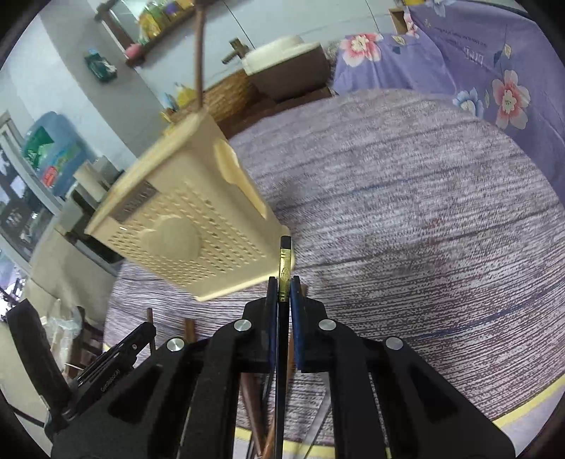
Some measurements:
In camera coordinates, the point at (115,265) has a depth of 890 millimetres.
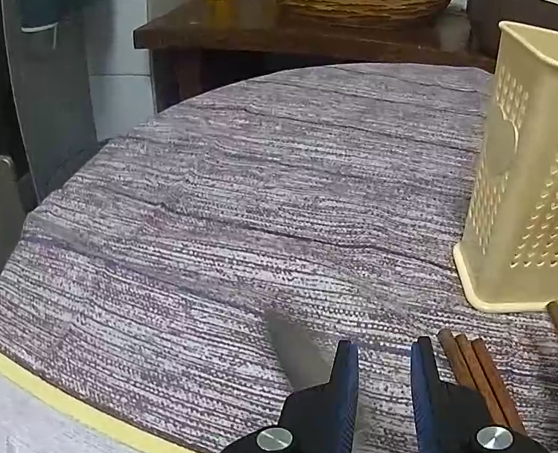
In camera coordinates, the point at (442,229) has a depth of 308 millimetres.
